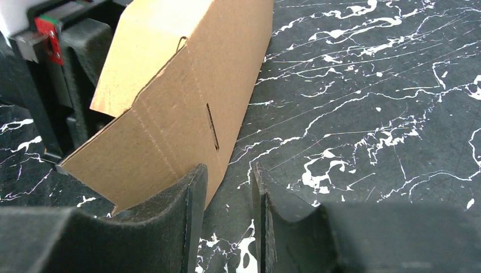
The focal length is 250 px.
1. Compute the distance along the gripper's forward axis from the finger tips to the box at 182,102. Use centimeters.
~0.5 cm
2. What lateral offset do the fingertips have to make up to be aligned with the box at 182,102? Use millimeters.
left by 20 mm
